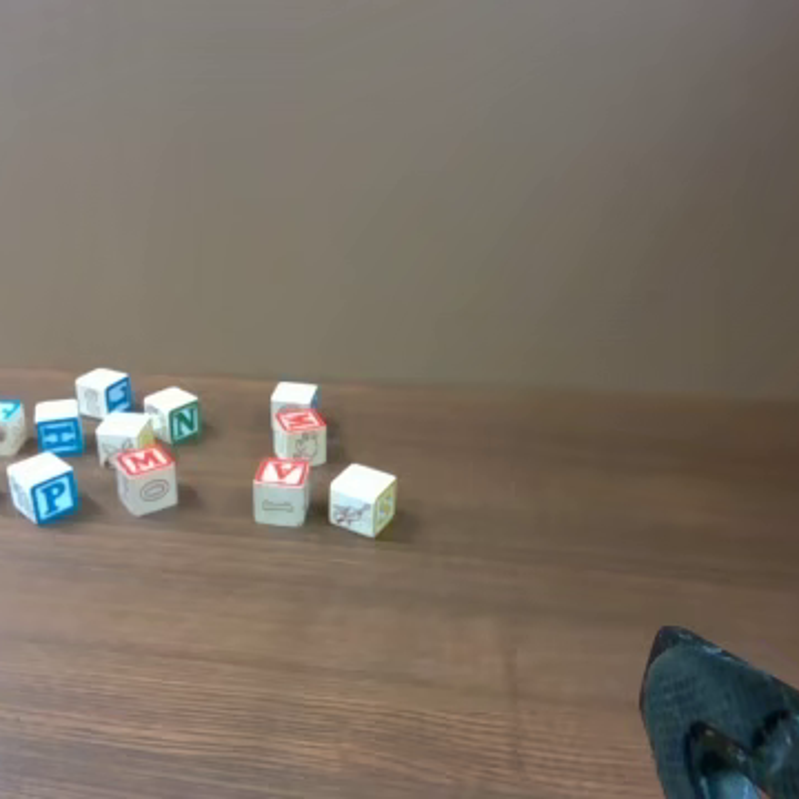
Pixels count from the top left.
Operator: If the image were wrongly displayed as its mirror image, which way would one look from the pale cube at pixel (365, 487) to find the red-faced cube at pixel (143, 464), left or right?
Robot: right
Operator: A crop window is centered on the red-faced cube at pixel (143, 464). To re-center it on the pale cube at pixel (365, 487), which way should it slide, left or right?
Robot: right
